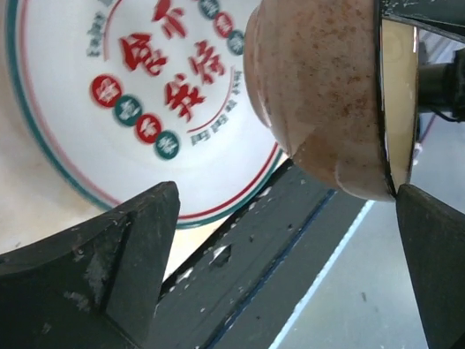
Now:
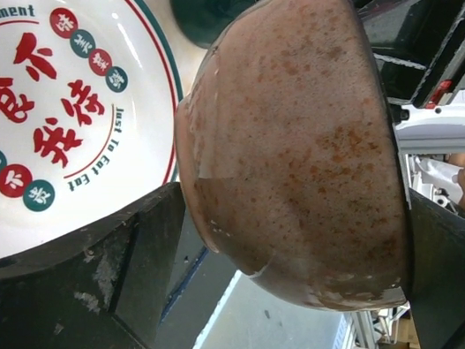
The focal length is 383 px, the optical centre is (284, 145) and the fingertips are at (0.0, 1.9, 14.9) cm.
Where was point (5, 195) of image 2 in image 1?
[141, 141]
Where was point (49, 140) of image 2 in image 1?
[177, 95]
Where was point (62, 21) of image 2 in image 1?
out of view
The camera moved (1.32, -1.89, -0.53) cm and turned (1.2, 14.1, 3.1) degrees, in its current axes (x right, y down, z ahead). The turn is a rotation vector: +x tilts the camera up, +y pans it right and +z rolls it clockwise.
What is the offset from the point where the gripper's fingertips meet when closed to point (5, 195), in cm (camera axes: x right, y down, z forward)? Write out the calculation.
In image 1: (141, 141)
Lens distortion: small
Corrected for the turn = (141, 141) rotated by (-1.2, -14.1, -3.1) degrees = (20, 161)
Shift in y = 161 - 195 = -34 px
Pixels from centre = 161 - 145 = 16 px
Depth = (focal length * move down - pixels from centre * move ahead) / shift = (383 * (-1.89) - 16 * (-0.53)) / (-34) = (-723.87 - (-8.48)) / (-34) = -715.39 / (-34) = 21.0 cm
Right of the camera ~ -15.5 cm
Down from the camera ~ 2.8 cm
Offset = (right, down, depth) - fingertips = (-15.5, 2.8, 21.0) - (0.0, 1.9, 14.9) = (-15.5, 0.9, 6.1) cm
Between the fingers? no
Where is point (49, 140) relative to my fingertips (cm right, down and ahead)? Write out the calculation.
In image 1: (177, 95)
Lens distortion: small
Corrected for the turn = (177, 95) rotated by (-1.2, -14.1, -3.1) degrees = (63, 107)
Shift in y = 107 - 140 = -33 px
Pixels from centre = 107 - 145 = -38 px
Depth = (focal length * move down - pixels from centre * move ahead) / shift = (383 * (-1.89) - (-38) * (-0.53)) / (-33) = (-723.87 - 20.14) / (-33) = -744.01 / (-33) = 22.5 cm
Right of the camera = (x - centre x) * depth / focal length = (49 - 284) * 22.5 / 383 = -13.8 cm
Down from the camera = (y - centre y) * depth / focal length = (140 - 145) * 22.5 / 383 = -0.3 cm
Offset = (right, down, depth) - fingertips = (-13.8, -0.3, 22.5) - (0.0, 1.9, 14.9) = (-13.8, -2.2, 7.6) cm
Between the fingers? no
